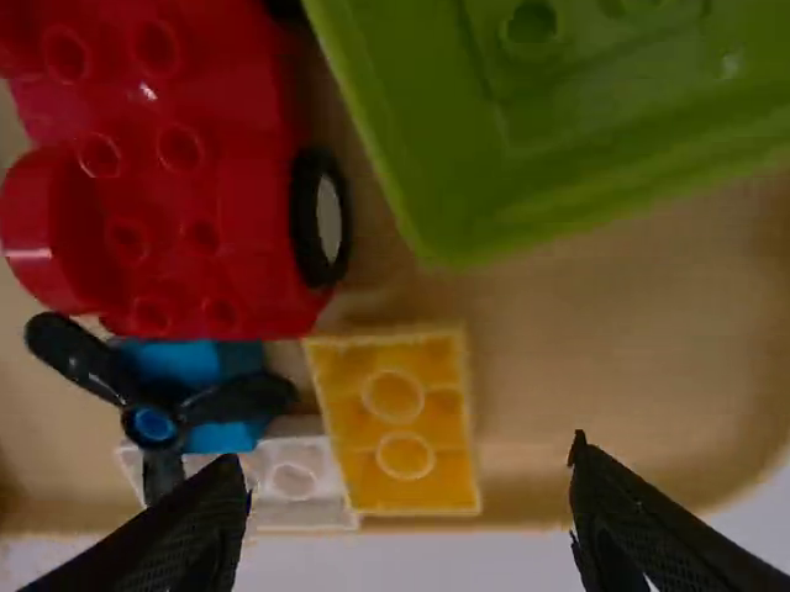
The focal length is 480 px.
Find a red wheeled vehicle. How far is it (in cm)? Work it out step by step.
Location: (235, 222)
Edge pixels: (9, 170), (335, 170)
Span in pixels = 335 - 9 = 326 px
True span ≈ 6.0 cm
Distance from the camera = focal length · true span / span in pixels = 480 · 6.0 / 326 = 8.8 cm
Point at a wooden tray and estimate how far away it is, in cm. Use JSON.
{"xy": [617, 333], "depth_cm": 11.2}
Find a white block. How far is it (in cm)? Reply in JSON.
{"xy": [296, 475], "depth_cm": 12.9}
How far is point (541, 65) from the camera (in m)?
0.076
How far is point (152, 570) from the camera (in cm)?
6.1
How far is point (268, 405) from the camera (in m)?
0.103
